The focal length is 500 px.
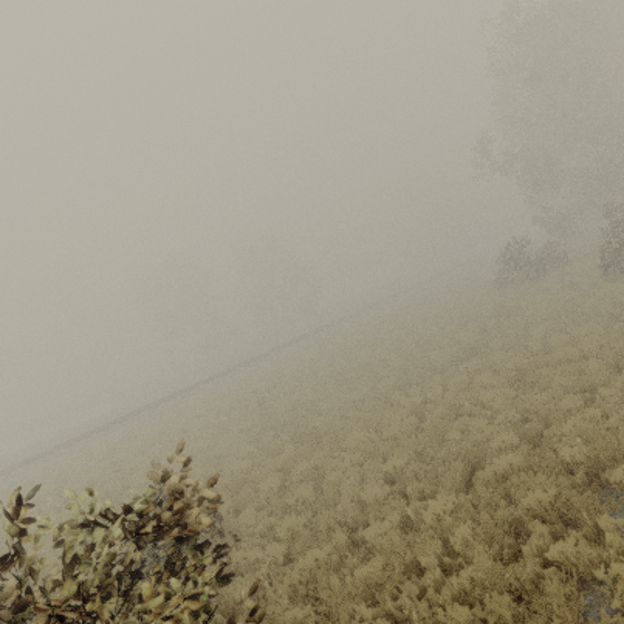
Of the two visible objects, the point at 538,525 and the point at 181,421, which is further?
the point at 181,421

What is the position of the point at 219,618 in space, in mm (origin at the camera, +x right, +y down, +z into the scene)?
(-1452, 5022, 8472)

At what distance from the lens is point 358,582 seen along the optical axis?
7352 millimetres

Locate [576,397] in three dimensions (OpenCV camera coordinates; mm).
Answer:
(5647, 1827, 9895)

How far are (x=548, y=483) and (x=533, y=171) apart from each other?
3287 centimetres

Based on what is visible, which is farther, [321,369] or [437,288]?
[437,288]

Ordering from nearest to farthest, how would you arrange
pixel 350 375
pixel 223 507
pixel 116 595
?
1. pixel 116 595
2. pixel 223 507
3. pixel 350 375

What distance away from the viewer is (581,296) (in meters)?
20.0

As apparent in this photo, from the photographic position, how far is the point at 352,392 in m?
18.4

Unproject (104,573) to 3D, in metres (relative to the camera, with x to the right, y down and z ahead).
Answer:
(-2.06, 2.66, 5.42)

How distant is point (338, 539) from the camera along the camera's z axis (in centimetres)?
917

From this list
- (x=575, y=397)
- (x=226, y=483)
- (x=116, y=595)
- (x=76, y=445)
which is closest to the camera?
(x=116, y=595)

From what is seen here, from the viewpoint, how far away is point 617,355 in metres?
12.0

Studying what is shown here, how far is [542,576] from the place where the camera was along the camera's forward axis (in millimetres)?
6206

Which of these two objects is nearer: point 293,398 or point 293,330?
point 293,398

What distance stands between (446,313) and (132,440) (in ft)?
60.2

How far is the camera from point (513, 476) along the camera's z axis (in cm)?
839

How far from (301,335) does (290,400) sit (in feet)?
91.9

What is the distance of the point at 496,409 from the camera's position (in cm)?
1131

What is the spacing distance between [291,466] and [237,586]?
18.2ft
